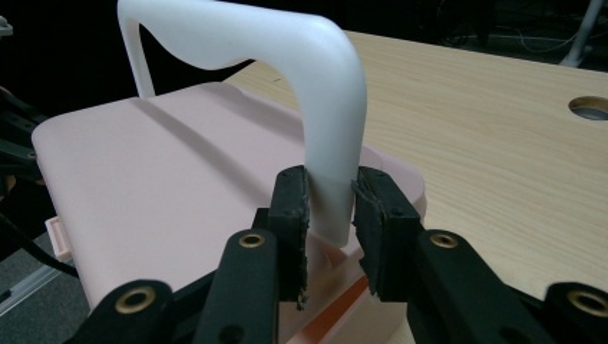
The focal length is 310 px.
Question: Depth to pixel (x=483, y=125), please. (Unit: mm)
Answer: Maybe 387 mm.

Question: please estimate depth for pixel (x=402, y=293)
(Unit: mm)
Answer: Maybe 79 mm.

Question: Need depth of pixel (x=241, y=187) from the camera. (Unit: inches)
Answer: It's 6.1 in away.

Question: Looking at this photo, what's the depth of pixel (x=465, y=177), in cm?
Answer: 33.8 cm.

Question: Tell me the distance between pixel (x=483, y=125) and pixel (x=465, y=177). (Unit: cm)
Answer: Around 9.4 cm.

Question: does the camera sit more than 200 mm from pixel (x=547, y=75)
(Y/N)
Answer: Y

